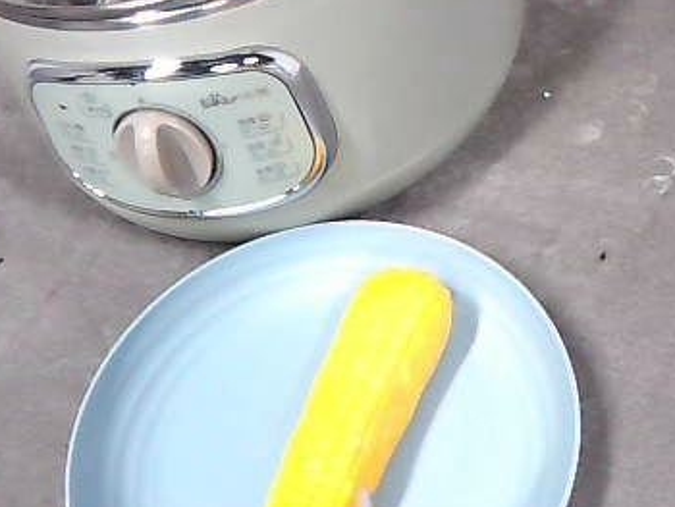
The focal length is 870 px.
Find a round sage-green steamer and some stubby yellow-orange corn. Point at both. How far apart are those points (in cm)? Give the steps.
Round sage-green steamer: at (365, 74), depth: about 33.3 cm
Stubby yellow-orange corn: at (359, 419), depth: about 31.3 cm
Offset across the image: about 13.1 cm
Depth offset = 33.3 - 31.3 = 2.0 cm
Total distance = sqrt(offset across the image^2 + depth offset^2) = sqrt(13.1^2 + 2.0^2) = 13.3 cm
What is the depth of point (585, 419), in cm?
33.6
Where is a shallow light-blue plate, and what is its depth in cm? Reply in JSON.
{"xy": [500, 498], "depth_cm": 32.0}
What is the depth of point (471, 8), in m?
0.351
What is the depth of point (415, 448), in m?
0.339
